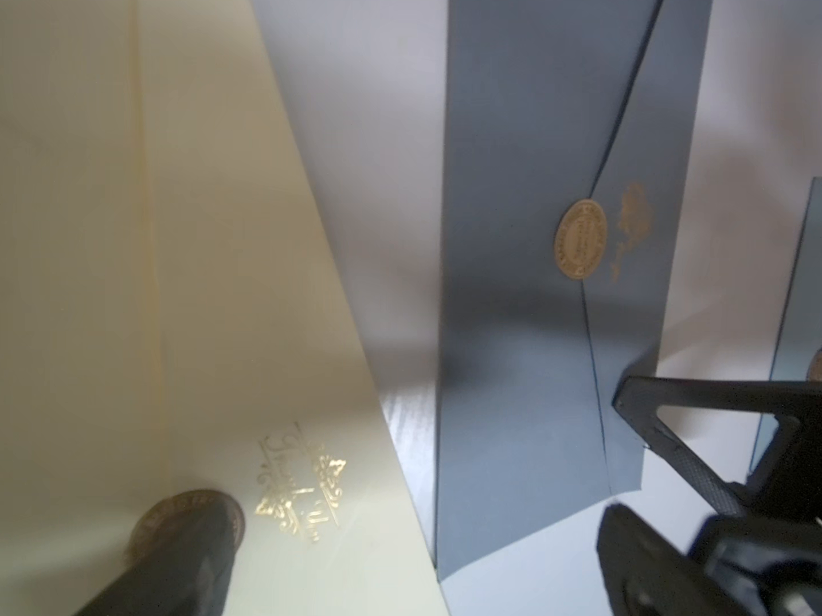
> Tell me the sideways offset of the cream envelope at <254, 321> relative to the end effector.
Roughly 3.9 centimeters to the left for the cream envelope at <254, 321>.
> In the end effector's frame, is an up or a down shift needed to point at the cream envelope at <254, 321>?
For pointing at the cream envelope at <254, 321>, the required vertical shift in the gripper's frame is up.
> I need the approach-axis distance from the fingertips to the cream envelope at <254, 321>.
Estimated 2.0 centimeters.
